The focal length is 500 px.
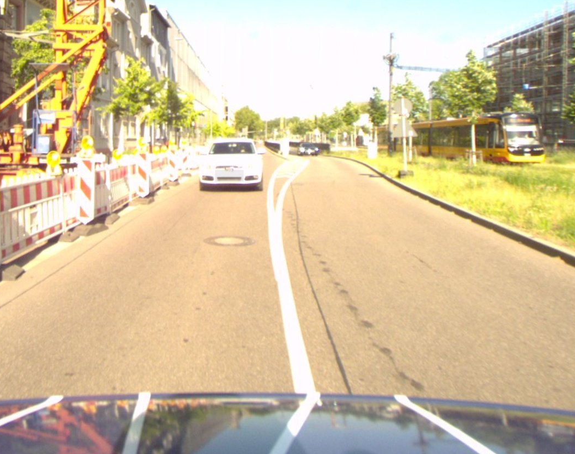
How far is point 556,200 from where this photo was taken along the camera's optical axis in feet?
45.0

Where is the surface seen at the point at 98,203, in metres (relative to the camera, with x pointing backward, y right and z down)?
(-9.04, -3.59, -0.37)

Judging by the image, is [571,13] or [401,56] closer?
[401,56]

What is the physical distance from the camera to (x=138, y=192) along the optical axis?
1213 centimetres

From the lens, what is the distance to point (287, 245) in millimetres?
8567

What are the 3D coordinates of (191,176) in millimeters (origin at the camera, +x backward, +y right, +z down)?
(-21651, -4232, -2130)

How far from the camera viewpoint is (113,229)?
8978 mm

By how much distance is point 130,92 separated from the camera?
25.9m

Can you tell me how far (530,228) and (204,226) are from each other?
18.5ft

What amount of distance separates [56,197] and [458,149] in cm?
3862

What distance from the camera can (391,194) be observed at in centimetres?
1615

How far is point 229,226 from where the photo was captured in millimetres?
10224

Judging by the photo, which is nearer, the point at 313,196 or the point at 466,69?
the point at 313,196

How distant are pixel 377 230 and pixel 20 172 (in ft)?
24.8

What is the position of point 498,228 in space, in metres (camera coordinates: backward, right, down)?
(-10.30, 3.47, -0.07)

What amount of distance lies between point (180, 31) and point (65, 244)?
6446cm

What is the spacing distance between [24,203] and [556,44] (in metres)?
94.9

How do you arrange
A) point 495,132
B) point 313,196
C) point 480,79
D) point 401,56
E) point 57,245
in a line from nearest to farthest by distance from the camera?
point 57,245, point 313,196, point 480,79, point 495,132, point 401,56

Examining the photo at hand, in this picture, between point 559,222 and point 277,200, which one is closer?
point 559,222

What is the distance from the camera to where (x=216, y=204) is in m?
13.3

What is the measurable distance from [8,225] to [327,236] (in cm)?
554

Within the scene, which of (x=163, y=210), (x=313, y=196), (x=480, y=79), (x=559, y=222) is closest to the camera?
(x=559, y=222)

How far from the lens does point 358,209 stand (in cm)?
1294
